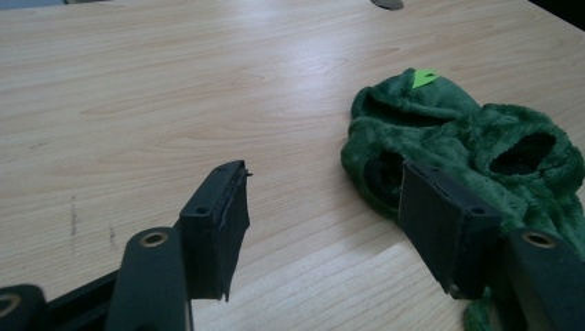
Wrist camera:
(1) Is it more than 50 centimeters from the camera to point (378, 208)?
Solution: no
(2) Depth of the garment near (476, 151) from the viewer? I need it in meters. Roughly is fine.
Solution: It's about 0.22 meters away.
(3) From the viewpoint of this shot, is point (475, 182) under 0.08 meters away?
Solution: no
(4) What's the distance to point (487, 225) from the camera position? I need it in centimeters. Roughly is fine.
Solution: 7 centimeters, roughly.
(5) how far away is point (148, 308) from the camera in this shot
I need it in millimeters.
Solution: The depth is 49 millimeters.
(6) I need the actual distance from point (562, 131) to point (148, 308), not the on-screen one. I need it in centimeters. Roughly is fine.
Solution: That's roughly 28 centimeters.
